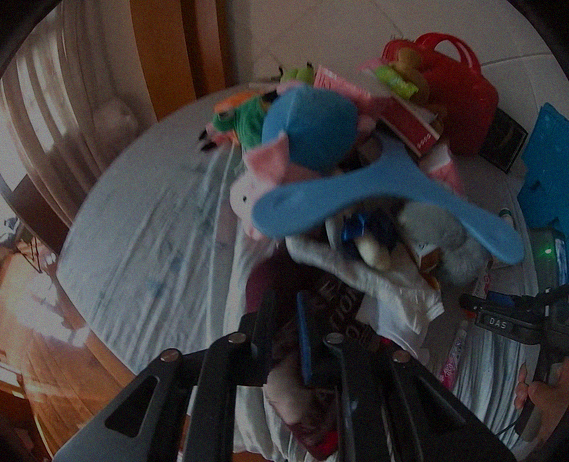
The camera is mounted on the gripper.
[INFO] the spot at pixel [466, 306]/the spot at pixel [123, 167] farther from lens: The spot at pixel [123, 167]
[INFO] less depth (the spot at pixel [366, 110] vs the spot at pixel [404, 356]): The spot at pixel [404, 356]
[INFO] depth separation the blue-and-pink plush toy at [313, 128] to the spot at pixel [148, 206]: 10 cm
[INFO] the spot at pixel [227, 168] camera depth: 31 cm
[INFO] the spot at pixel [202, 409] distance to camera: 4 cm
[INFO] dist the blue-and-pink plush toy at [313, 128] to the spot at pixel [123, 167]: 39 cm
